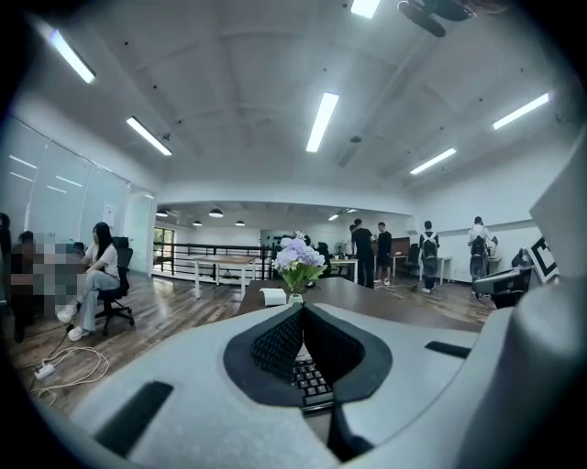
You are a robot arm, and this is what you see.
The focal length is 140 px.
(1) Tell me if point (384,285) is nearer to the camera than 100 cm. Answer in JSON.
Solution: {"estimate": false}
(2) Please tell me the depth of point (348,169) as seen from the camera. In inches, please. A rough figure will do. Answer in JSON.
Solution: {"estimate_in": 142}
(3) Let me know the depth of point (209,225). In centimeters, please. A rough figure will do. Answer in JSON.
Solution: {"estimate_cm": 524}
